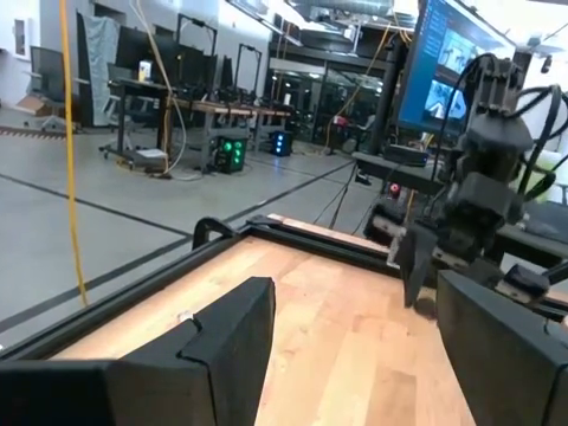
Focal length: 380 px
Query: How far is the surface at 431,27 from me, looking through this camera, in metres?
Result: 1.098 metres, roughly.
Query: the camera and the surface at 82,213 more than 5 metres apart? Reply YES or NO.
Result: NO
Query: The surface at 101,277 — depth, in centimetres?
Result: Maybe 219.4 centimetres.
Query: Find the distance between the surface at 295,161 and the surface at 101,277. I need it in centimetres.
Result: The distance is about 428.1 centimetres.
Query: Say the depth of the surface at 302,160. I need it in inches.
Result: I'd say 246.0 inches.
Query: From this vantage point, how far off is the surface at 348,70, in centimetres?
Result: Maybe 592.7 centimetres.
